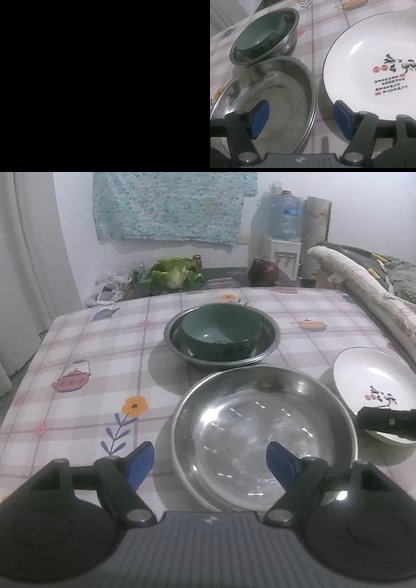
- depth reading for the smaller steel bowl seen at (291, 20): 33.7 centimeters
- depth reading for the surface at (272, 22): 36.7 centimeters
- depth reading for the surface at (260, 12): 56.7 centimeters
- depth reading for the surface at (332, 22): 35.3 centimeters
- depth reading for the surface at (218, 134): 8.6 centimeters
